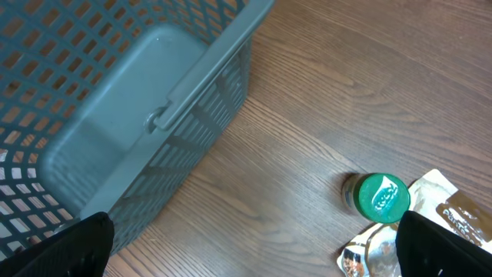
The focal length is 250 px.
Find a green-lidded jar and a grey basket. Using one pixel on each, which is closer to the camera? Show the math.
Green-lidded jar: pixel (374, 191), depth ~ 32.3 cm
Grey basket: pixel (124, 74), depth ~ 44.5 cm
Compare the depths: 32.3 < 44.5
Closer to the camera: green-lidded jar
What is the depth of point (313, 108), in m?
0.44
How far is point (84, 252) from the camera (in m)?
0.08
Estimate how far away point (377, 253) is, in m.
0.38
